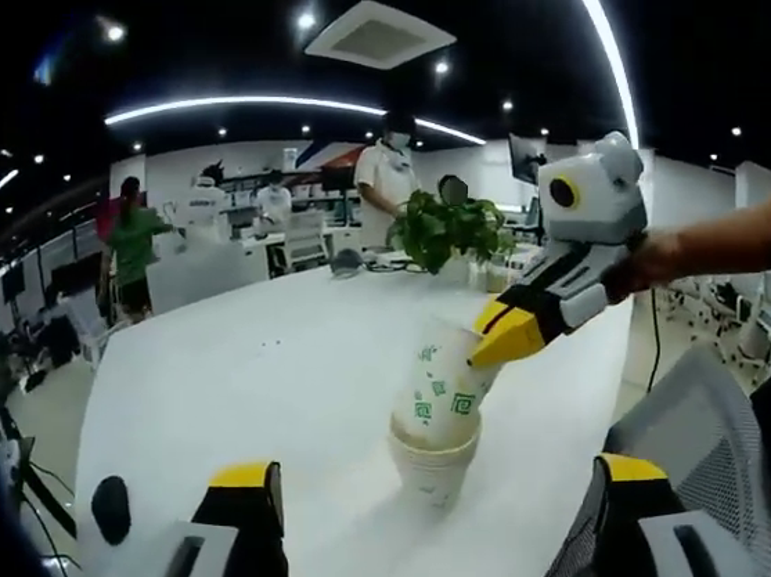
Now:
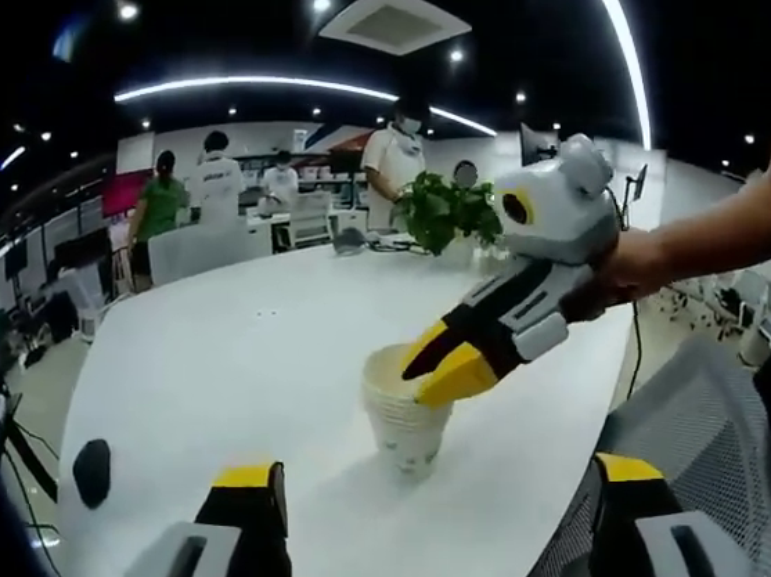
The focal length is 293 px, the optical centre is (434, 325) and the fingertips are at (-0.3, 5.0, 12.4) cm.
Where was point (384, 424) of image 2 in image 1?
[406, 454]
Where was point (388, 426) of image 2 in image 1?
[411, 457]
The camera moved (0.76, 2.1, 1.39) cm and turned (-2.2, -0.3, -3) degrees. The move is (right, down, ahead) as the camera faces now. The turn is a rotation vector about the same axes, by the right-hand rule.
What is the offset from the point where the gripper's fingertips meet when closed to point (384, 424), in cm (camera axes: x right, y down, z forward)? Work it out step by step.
Same point in image 1: (406, 454)
Lens distortion: too large to triangulate
Depth by eye ≈ 20.1 cm
Right of the camera ≈ -3.6 cm
Down from the camera ≈ 7.1 cm
Offset = (right, down, depth) − fingertips = (-3.6, 7.1, 20.1) − (-0.3, 5.0, 12.4) = (-3.3, 2.1, 7.7) cm
Is that point where the fingertips would close? no
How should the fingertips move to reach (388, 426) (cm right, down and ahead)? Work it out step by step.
Same point in image 1: (411, 457)
Lens distortion: too large to triangulate
Depth by eye ≈ 20.1 cm
Right of the camera ≈ -3.3 cm
Down from the camera ≈ 7.3 cm
Offset = (right, down, depth) − fingertips = (-3.3, 7.3, 20.1) − (-0.3, 5.0, 12.4) = (-3.0, 2.3, 7.7) cm
Is that point where the fingertips would close? no
